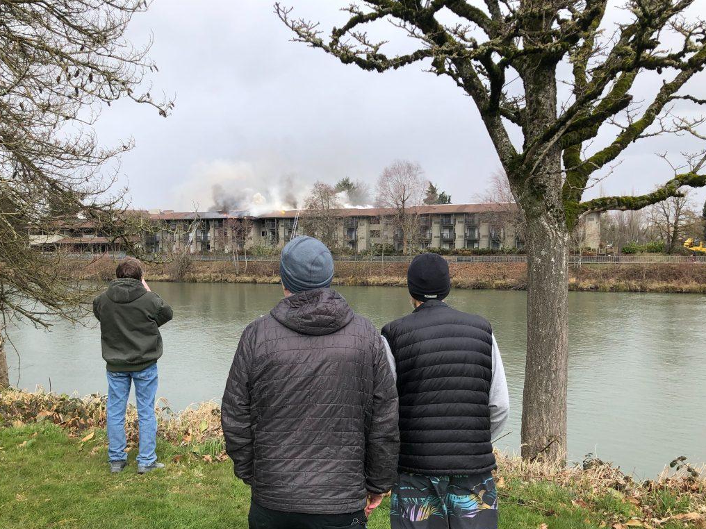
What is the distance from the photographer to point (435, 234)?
227 ft

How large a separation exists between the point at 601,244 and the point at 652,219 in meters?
6.22

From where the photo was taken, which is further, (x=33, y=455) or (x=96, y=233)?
(x=96, y=233)

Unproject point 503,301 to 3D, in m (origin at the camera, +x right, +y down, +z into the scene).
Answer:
(8.17, 2.03, 28.82)

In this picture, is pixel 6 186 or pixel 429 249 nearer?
pixel 6 186

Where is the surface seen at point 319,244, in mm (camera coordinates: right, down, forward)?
(-138, -83, 2178)

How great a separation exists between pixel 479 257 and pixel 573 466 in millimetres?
43199

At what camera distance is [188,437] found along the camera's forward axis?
5.43m

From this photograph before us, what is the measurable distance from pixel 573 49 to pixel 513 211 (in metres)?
46.0

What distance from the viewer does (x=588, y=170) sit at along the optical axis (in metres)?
5.35

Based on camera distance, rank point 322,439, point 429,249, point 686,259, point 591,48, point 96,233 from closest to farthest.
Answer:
point 322,439 < point 591,48 < point 96,233 < point 686,259 < point 429,249

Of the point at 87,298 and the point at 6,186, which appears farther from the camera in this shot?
the point at 87,298

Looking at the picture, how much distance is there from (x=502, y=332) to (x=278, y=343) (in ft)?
56.2

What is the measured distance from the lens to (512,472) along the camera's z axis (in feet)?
15.8

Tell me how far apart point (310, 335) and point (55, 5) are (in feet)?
23.1

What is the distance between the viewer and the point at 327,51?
16.4ft

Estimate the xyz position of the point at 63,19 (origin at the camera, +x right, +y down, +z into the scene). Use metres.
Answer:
(-3.72, -3.14, 6.90)

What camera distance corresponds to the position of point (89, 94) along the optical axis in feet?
23.1

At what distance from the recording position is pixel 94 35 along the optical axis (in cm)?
708

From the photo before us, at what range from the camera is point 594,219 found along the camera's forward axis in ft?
185

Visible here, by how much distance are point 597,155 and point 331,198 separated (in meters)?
62.9

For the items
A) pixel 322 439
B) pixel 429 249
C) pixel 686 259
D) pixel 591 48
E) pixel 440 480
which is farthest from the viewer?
pixel 429 249

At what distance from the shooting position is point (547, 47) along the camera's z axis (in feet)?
14.7
